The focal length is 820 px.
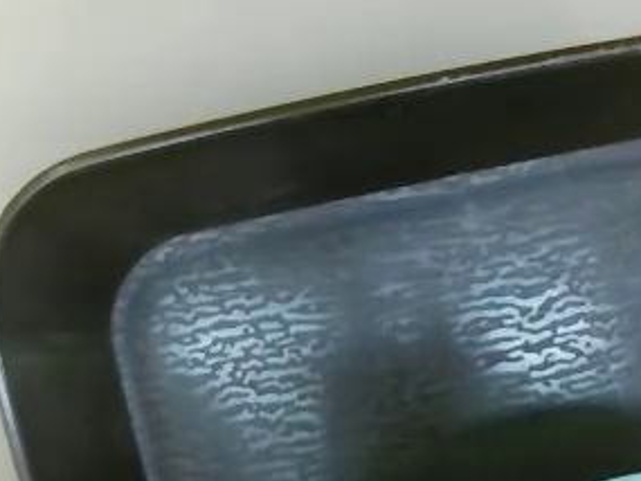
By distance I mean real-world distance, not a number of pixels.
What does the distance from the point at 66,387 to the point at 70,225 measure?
34mm

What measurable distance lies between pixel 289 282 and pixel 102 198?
4.1 cm

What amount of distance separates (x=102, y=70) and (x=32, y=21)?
19 millimetres

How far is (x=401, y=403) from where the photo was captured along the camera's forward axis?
0.17 metres

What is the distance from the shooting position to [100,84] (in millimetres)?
164

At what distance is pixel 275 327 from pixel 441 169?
4.7 cm

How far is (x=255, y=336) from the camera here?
164 millimetres

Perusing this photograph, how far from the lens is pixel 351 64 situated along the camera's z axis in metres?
0.17

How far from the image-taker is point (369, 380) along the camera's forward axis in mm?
167

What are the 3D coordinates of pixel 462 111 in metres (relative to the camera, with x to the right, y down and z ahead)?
(0.029, -0.027, 0.166)

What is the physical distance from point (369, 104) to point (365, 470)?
0.252ft

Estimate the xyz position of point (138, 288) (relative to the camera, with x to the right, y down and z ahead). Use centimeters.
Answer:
(-3.7, 1.0, 16.2)

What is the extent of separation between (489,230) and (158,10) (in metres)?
0.08

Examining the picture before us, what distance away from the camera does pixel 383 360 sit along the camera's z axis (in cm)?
16.7

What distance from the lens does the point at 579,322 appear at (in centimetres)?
17.1

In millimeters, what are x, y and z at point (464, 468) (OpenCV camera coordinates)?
(31, 50, 171)

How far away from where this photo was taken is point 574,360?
0.17m

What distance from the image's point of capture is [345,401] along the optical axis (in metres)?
0.17
